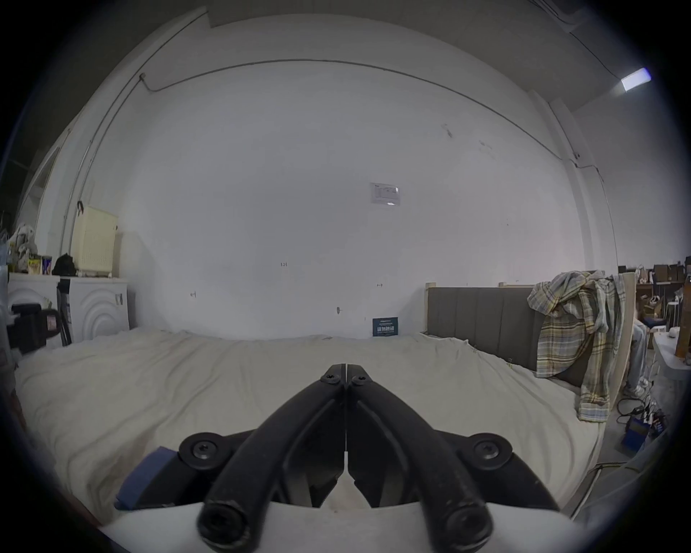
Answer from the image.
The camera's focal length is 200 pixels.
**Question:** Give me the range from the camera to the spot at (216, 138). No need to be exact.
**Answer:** 45 inches

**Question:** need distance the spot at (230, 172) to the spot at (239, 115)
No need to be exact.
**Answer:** 24 inches

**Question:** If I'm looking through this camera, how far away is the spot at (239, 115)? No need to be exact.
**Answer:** 47 inches

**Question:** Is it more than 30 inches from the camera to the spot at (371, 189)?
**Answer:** Yep

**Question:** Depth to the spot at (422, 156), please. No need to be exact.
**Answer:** 56 inches

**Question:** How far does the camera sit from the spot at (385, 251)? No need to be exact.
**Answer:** 52 inches

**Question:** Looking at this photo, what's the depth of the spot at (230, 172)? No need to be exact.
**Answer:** 46 inches

